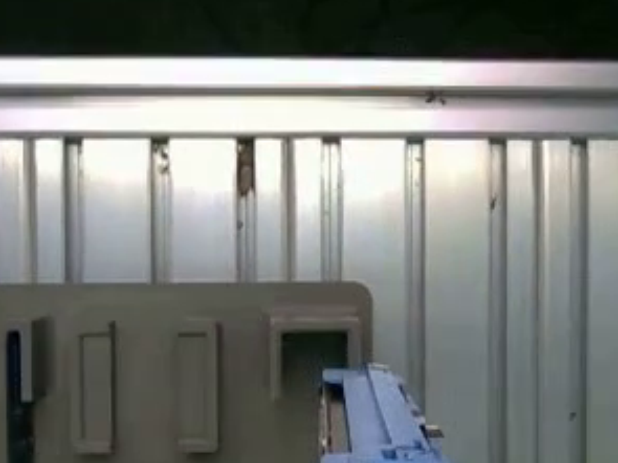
Operator: How far away does the point at (80, 38) sit from the point where this was shot? Tell me briefly.
Robot: Along the camera's viewing axis, the point at (80, 38) is 123.0 centimeters out.
Operator: i need the depth for the point at (585, 432)
Tell me briefly.
Robot: The distance from the camera to the point at (585, 432) is 39.8 centimeters.
Operator: For this image, determine the depth of the point at (281, 166). Tell me briefly.
Robot: The depth of the point at (281, 166) is 39.4 centimeters.
Operator: Please tell me the depth of the point at (487, 334) as seen from the camera. Tell me briefly.
Robot: The range from the camera to the point at (487, 334) is 39.6 centimeters.
Operator: How far into the scene is the point at (388, 313), counting from the camera? Tell me briefly.
Robot: From the viewpoint of this photo, the point at (388, 313) is 39.5 centimeters away.
